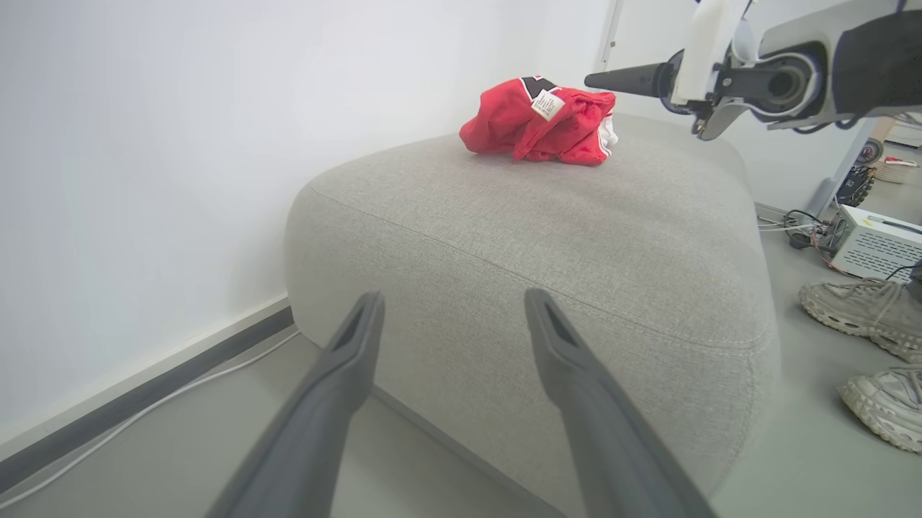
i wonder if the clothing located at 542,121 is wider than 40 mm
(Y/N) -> Y
